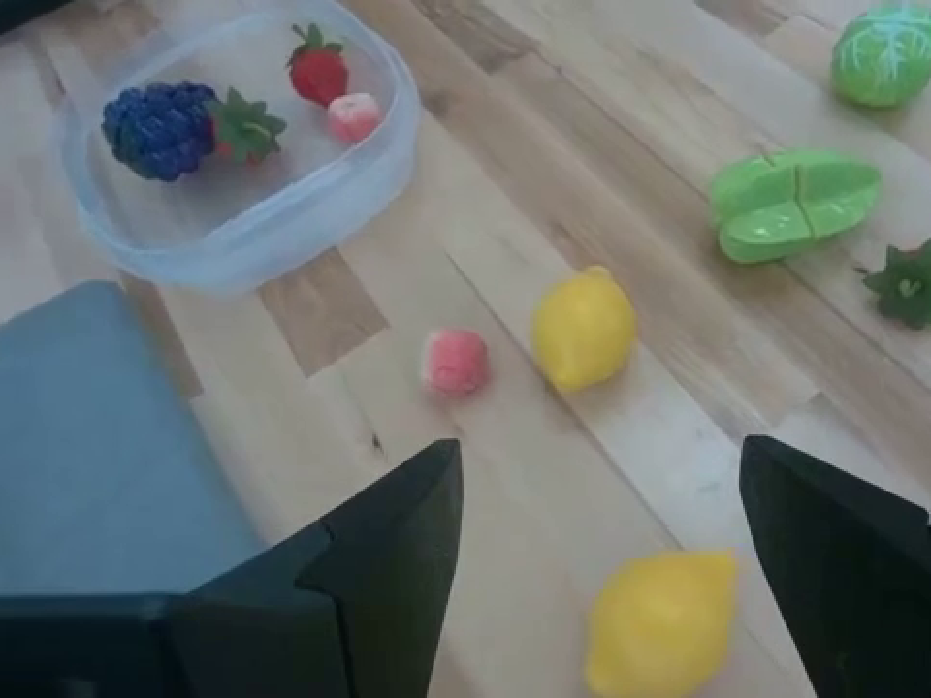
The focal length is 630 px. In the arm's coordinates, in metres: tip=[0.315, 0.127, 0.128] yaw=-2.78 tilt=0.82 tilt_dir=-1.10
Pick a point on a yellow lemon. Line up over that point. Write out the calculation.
Yellow lemon: at (660, 621)
Where the gripper would land: (613, 569)
Error right in the image ≈ 0.015 m
Error up in the image ≈ -0.021 m
Image right, in the arm's axes = (cos(yaw), sin(yaw)) = (cos(-2.78), sin(-2.78)) = (-0.935, -0.354)
Image up, in the arm's axes = (-sin(yaw), cos(yaw)) = (0.354, -0.935)
Move = error right × image right + error up × image up = 0.015 × (-0.935, -0.354) + (-0.021) × (0.354, -0.935) = (-0.021, 0.014) m
Goal = tip + move = (0.315, 0.127) + (-0.021, 0.014) = (0.294, 0.141) m
Distance to move = √((-0.021)² + 0.014²) = 0.025 m
Lined up before moving (within 0.02 m)? 0.025 ≥ 0.02, so no
